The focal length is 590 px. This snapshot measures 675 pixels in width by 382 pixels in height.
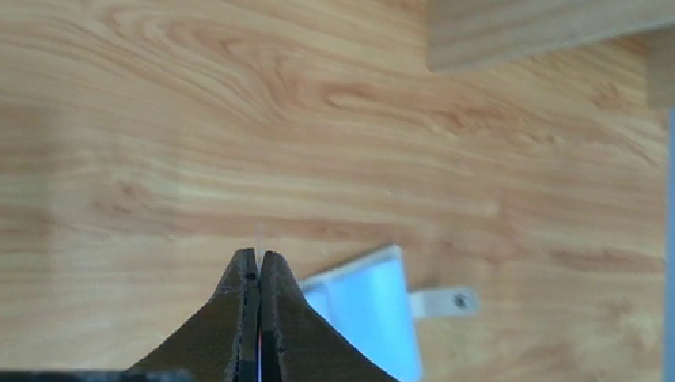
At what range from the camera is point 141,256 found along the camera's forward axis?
317 millimetres

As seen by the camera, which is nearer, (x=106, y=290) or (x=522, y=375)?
(x=106, y=290)

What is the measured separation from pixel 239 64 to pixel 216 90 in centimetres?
2.4

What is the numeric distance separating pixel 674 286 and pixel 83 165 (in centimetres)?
77.1

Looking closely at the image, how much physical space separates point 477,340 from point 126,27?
0.376 metres

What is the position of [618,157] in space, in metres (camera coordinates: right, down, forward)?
(0.307, -0.037, 0.688)

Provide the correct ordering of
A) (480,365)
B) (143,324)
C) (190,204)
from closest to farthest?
(143,324) → (190,204) → (480,365)

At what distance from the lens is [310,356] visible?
0.083 meters

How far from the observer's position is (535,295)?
0.574 meters

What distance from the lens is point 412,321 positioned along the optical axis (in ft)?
1.442

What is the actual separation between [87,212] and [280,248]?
0.128 meters

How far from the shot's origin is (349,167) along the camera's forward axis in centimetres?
42.2

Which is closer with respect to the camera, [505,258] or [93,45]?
[93,45]

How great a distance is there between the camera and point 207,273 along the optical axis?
13.52 inches

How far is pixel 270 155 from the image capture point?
377mm

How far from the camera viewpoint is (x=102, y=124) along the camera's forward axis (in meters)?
0.303

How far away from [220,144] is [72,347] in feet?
0.467

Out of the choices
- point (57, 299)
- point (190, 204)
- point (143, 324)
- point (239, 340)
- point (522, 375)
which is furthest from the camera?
point (522, 375)

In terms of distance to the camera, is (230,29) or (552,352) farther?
(552,352)

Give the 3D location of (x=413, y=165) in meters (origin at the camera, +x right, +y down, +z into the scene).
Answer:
(0.057, -0.020, 0.466)

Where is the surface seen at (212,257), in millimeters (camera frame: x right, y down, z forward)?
(-76, 40, 347)

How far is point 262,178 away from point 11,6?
17.3 centimetres

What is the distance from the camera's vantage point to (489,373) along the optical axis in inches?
20.65
